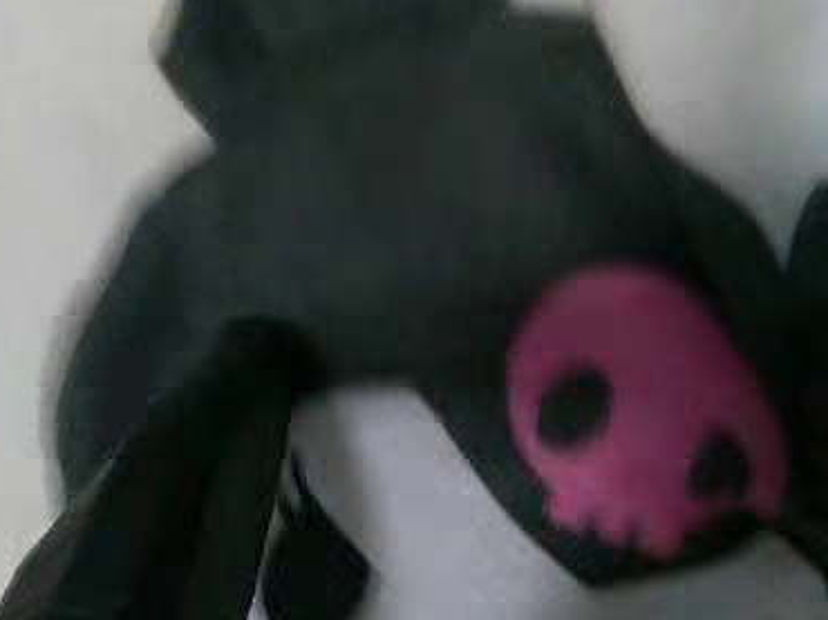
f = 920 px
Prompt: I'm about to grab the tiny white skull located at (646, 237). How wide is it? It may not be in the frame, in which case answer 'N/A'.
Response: N/A

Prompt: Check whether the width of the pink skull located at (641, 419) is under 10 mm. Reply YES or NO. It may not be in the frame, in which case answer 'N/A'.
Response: NO

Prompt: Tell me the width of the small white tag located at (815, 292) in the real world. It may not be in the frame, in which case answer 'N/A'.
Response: N/A

